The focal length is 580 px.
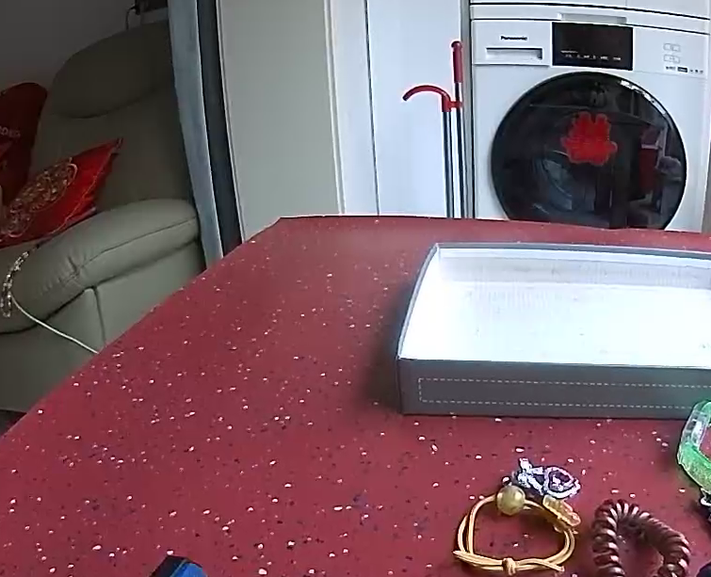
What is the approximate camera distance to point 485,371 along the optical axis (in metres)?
0.305

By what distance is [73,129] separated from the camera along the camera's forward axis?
5.634ft

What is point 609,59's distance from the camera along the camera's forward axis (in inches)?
48.47

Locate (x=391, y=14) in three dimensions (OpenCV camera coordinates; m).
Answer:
(0.066, -0.711, 1.384)

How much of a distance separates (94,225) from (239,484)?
39.99 inches

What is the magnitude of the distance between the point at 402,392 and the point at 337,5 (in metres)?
1.103

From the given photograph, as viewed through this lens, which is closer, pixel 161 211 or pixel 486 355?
pixel 486 355

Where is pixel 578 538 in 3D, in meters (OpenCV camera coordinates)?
(0.096, 0.108, 0.222)

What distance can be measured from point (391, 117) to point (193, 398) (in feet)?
4.074

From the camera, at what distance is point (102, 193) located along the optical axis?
1.574 meters

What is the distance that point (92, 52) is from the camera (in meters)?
1.729

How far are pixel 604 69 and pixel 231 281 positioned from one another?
3.618 ft

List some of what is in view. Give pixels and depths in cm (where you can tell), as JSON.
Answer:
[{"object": "yellow cord bracelet", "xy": [515, 533]}, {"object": "sofa", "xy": [49, 288], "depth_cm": 105.6}, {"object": "grey tray", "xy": [623, 392], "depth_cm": 29.1}, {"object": "brown coil tie", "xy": [638, 556]}]

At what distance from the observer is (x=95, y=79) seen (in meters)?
1.706

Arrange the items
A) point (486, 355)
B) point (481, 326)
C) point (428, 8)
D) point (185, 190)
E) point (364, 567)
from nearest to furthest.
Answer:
point (364, 567) → point (486, 355) → point (481, 326) → point (428, 8) → point (185, 190)

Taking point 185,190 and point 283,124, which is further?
point 185,190

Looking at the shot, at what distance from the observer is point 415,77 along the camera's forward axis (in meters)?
1.430

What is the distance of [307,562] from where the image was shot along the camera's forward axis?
0.232 metres
